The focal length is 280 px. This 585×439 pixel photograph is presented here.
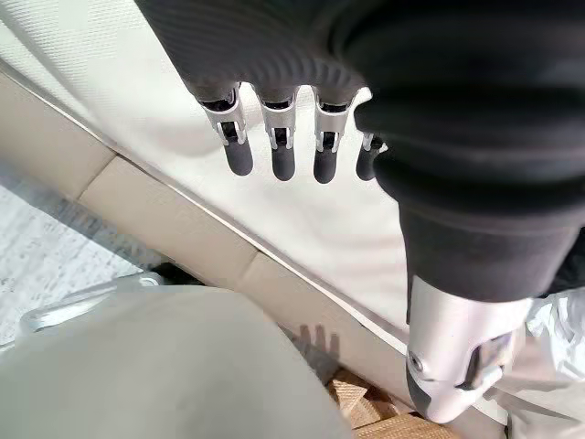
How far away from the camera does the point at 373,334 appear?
446 millimetres

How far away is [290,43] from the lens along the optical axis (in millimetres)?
68

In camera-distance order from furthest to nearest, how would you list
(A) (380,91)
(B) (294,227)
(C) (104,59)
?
1. (B) (294,227)
2. (C) (104,59)
3. (A) (380,91)

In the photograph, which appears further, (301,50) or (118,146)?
(118,146)

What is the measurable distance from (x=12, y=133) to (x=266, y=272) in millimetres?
266

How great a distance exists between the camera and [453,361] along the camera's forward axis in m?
0.076

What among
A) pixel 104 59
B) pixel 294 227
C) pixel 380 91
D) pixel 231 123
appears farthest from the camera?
pixel 294 227

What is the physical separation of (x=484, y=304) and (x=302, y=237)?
29.3 cm

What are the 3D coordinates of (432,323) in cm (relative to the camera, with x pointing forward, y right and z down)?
(7.4, 3.5, 2.3)

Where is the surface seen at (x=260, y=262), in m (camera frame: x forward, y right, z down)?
(0.322, -0.045, 0.029)

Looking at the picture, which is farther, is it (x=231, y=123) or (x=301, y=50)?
(x=231, y=123)

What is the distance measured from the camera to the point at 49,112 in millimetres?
248

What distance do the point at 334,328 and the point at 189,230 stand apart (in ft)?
0.763

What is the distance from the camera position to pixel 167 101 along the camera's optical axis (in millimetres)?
270

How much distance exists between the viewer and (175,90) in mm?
272

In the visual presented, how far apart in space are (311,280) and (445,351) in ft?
0.950

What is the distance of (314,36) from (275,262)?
0.282m

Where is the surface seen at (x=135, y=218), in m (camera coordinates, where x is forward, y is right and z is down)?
(0.269, -0.154, -0.017)

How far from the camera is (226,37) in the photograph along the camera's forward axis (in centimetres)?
7.1

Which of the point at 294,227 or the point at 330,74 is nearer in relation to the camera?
the point at 330,74

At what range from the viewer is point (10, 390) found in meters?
0.132

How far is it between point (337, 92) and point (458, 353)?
87 millimetres

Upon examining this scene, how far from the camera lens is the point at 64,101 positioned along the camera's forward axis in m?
0.248
